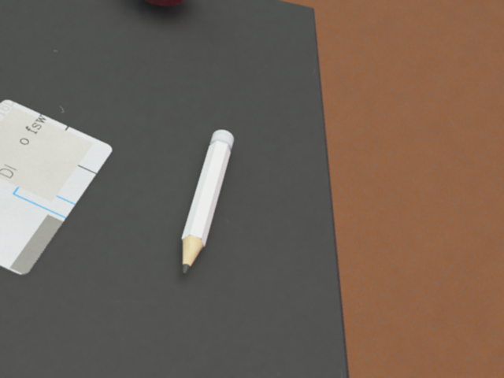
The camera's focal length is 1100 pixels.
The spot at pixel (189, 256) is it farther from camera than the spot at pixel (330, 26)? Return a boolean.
false
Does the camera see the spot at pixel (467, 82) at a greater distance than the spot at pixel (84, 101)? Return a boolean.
true
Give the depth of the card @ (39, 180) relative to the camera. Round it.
approximately 47 centimeters
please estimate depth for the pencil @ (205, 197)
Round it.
approximately 47 centimeters
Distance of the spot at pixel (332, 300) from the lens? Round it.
approximately 47 centimeters
